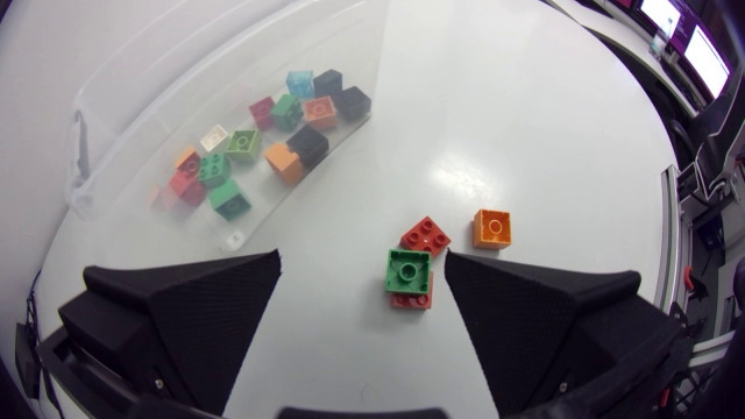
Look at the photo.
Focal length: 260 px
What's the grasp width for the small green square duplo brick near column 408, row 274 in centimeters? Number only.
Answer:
3.3
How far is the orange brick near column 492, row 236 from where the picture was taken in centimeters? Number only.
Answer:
21.6
